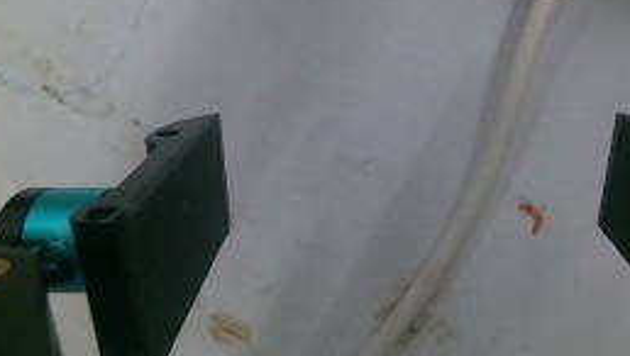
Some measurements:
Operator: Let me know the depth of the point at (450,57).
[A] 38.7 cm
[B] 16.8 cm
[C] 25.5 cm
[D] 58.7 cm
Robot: B
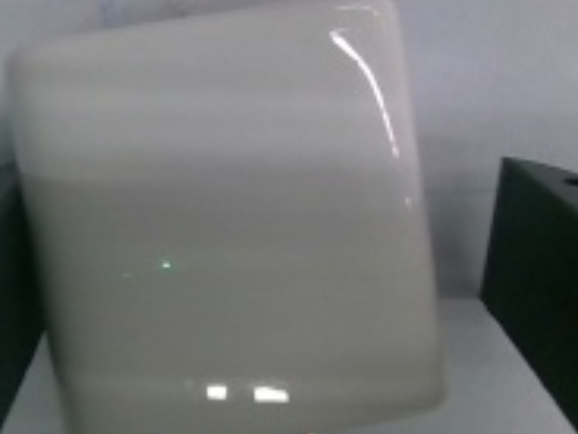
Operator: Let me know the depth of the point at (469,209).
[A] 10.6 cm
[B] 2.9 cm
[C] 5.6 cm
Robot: A
